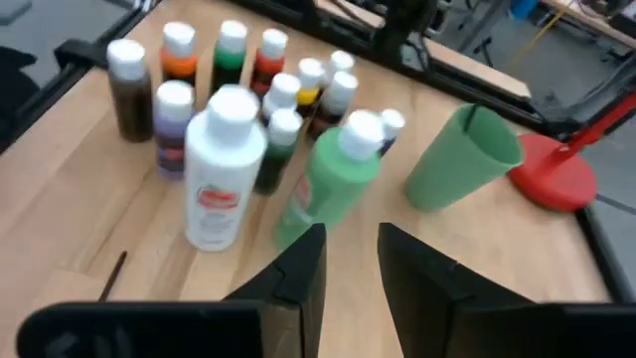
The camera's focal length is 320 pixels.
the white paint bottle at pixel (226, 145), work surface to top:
16.3 cm
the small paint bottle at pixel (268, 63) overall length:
7.8 cm
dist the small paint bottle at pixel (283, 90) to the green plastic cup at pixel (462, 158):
18.9 cm
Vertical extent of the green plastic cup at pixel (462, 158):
12.3 cm
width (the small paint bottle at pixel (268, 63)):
3.0 cm
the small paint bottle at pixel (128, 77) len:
9.9 cm
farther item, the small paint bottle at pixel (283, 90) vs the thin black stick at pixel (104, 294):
the small paint bottle
